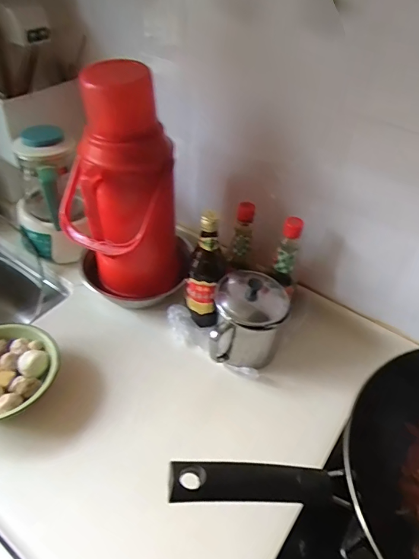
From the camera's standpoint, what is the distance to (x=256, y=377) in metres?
0.699

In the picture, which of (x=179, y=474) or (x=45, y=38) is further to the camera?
(x=45, y=38)

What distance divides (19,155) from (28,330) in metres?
0.330

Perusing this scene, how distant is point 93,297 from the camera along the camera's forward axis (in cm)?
80.8

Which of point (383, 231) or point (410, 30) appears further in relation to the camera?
point (383, 231)

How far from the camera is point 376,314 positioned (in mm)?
742

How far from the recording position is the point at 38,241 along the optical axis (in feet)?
2.735

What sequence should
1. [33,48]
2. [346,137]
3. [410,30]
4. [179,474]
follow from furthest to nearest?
1. [33,48]
2. [346,137]
3. [410,30]
4. [179,474]

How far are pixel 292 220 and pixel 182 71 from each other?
429 mm

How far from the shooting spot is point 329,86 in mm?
634

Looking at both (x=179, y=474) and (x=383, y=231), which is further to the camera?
(x=383, y=231)

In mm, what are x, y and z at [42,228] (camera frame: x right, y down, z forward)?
(-343, -104, 837)

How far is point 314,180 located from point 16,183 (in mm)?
679

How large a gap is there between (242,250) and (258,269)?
0.050 metres

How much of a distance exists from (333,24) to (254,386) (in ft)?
1.856

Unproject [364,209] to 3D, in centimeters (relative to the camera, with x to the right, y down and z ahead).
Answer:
(26.1, -11.8, 68.5)

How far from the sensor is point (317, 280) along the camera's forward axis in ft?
2.564

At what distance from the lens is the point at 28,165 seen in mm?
761

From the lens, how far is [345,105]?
24.70 inches

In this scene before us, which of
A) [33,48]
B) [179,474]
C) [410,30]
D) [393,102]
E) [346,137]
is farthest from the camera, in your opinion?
[33,48]

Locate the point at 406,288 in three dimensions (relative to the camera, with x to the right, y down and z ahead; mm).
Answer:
(334, 15, 691)

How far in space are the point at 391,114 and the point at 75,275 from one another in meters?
0.671

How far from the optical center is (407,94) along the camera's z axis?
1.865 ft
